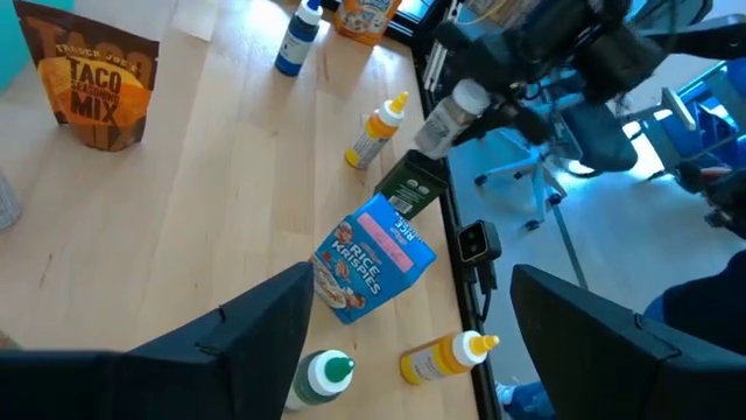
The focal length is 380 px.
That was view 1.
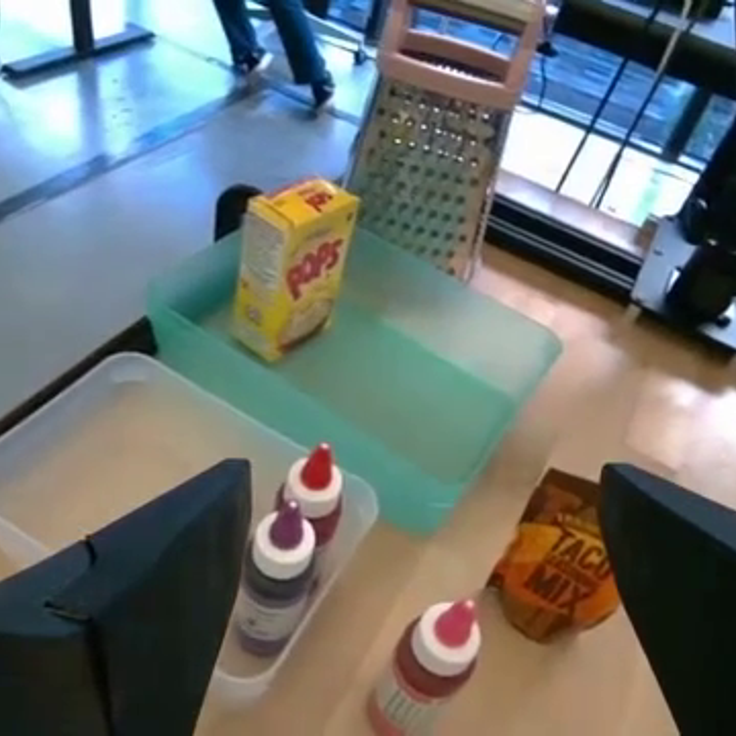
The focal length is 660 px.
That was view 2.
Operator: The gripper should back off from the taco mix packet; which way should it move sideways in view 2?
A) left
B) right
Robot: A)
